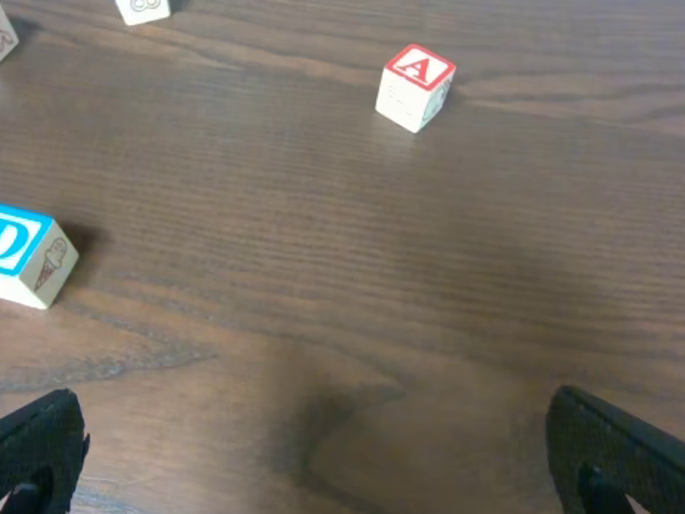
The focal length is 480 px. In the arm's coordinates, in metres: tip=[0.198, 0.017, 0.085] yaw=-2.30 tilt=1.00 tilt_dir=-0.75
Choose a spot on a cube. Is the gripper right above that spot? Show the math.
Cube: pixel (14, 254)
Going straight down, the gripper lands at: (298, 490)
Gap right in the image ≈ -0.115 m
Gap up in the image ≈ 0.078 m
Image right, in the arm's axes = (cos(yaw), sin(yaw)) = (cos(-2.30), sin(-2.30)) = (-0.666, -0.746)
Image up, in the arm's axes = (-sin(yaw), cos(yaw)) = (0.746, -0.666)
Move = gap right * image right + gap up * image up = -0.115 * (-0.666, -0.746) + 0.078 * (0.746, -0.666) = (0.135, 0.034) m
Goal = tip + move = (0.198, 0.017) + (0.135, 0.034) = (0.333, 0.051) m
Length of the move = sqrt(0.135^2 + 0.034^2) = 0.139 m
Lined up (within 0.02 m)? 0.139 >= 0.02, so no
